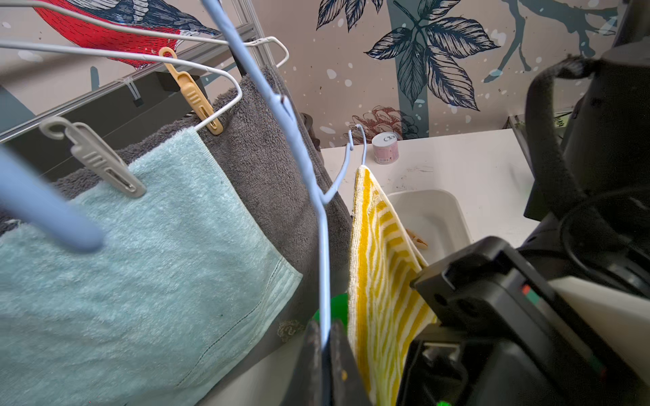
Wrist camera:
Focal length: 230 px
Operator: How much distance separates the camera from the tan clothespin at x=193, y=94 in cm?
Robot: 20.4 cm
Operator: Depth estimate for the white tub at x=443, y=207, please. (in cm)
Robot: 48.7 cm
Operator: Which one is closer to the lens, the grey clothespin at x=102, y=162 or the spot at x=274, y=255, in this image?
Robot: the grey clothespin at x=102, y=162
